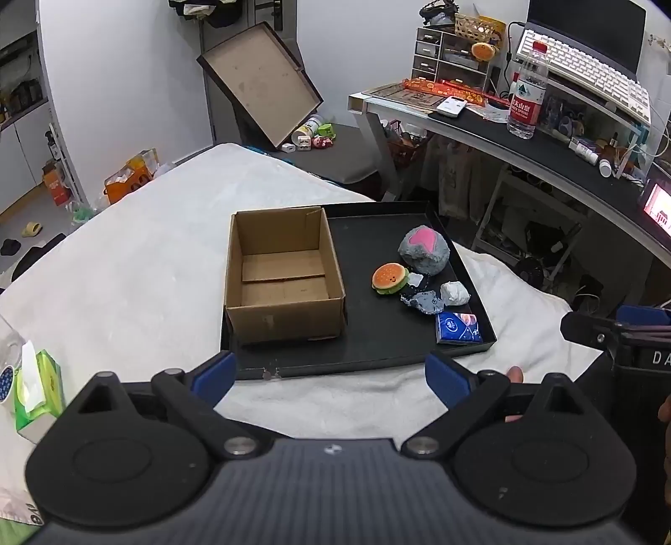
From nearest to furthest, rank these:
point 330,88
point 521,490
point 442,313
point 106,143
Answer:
point 521,490
point 442,313
point 330,88
point 106,143

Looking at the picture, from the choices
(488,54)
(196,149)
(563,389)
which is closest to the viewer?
(563,389)

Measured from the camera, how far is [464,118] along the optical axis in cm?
53.3

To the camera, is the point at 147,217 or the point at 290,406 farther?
the point at 147,217

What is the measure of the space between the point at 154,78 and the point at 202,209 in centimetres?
127.1

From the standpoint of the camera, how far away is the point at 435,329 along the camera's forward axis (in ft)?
1.51

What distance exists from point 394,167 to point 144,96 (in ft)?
4.64

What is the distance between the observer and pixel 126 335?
0.44 metres

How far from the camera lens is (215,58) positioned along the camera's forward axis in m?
0.72

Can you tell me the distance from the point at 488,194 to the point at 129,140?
1711 millimetres

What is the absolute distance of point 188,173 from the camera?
0.79 m

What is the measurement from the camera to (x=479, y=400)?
75 mm

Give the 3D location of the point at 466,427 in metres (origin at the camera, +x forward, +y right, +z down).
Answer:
(0.064, 0.032, 0.035)

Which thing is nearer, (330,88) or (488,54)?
(488,54)

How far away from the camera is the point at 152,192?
73.3 centimetres

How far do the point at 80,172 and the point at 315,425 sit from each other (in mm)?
1695

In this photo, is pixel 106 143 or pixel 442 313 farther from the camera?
pixel 106 143

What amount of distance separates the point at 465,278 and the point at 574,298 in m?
0.55

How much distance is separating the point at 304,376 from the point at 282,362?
3.7 centimetres

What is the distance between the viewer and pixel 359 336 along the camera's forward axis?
0.46 m

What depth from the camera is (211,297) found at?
0.50m

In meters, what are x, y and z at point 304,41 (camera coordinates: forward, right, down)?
(0.996, -0.111, -0.978)

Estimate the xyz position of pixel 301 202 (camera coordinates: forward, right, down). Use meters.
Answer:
(0.686, -0.068, -0.177)
